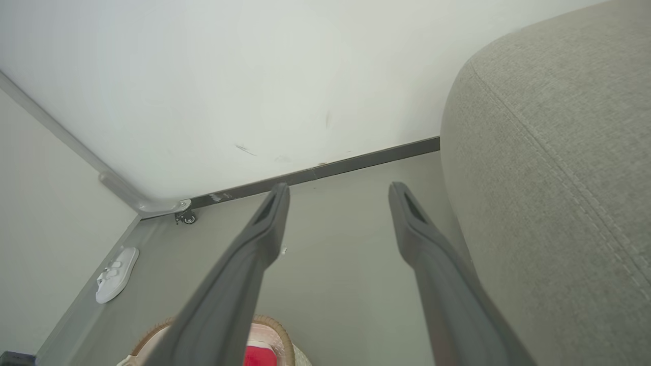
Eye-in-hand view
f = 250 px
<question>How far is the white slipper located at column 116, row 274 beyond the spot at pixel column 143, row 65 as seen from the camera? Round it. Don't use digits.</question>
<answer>seven inches</answer>
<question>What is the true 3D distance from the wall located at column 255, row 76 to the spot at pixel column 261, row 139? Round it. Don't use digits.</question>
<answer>seven inches</answer>
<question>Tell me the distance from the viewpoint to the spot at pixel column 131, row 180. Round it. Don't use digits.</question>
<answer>thirty-two inches</answer>
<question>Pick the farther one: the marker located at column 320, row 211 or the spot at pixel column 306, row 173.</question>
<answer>no marker visible</answer>
